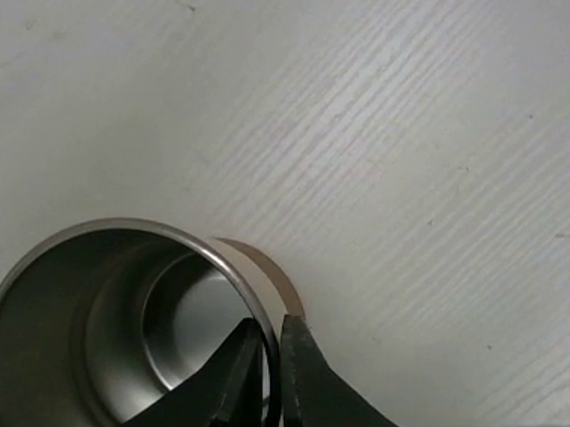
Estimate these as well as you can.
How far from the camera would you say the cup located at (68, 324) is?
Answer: Approx. 17.3cm.
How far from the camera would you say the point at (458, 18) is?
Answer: Approx. 20.8cm.
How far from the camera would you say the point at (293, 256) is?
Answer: Approx. 21.3cm.
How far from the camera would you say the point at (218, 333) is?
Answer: Approx. 20.6cm.
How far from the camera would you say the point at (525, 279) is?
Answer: Approx. 19.8cm.
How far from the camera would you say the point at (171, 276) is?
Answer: Approx. 20.5cm.
